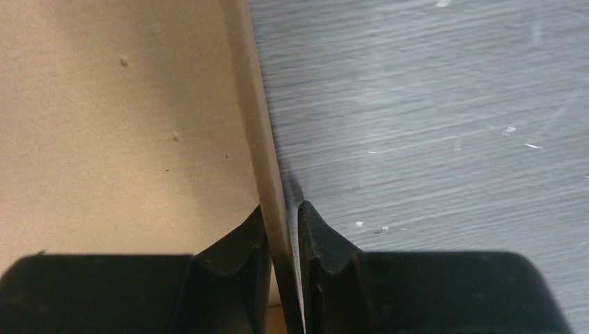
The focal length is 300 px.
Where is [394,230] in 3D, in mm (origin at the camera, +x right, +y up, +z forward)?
(58, -33, 167)

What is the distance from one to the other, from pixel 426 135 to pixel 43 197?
18.9 centimetres

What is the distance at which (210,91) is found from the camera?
0.129 m

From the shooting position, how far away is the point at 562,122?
5.79 inches

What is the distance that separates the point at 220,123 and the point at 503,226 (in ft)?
0.553

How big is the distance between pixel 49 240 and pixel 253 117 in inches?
5.04

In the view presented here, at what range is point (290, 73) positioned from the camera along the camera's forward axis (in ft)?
0.416

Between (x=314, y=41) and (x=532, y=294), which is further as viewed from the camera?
(x=314, y=41)

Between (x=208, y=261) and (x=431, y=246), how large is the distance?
14.5cm

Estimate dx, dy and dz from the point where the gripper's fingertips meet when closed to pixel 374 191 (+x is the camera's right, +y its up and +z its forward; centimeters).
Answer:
(4.6, 0.8, 0.6)

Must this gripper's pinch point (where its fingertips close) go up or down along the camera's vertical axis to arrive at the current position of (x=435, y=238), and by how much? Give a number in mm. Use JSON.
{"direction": "down", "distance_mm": 21}

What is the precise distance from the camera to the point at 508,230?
0.573ft

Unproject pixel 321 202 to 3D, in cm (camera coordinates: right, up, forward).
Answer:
(1.6, -1.7, 15.6)

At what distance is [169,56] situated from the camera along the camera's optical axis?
12.2 centimetres

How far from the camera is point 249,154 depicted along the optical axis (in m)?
0.142

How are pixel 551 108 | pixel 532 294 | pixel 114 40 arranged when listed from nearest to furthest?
pixel 532 294
pixel 114 40
pixel 551 108

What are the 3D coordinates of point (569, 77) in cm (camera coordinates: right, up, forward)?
(12.9, 4.3, 13.7)

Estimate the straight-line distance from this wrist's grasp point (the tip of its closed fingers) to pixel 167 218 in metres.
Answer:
0.062

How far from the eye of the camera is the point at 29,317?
3.0cm

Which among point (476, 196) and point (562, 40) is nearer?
point (562, 40)

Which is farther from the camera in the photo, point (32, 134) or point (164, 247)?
point (164, 247)

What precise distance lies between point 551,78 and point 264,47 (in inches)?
5.21

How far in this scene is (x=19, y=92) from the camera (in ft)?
0.406

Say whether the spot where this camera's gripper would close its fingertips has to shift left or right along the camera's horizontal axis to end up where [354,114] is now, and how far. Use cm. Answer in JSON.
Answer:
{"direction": "right", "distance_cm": 3.2}

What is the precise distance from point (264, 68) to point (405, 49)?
6.0 cm

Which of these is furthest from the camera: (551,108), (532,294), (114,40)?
(551,108)

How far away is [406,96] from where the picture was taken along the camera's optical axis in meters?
0.135
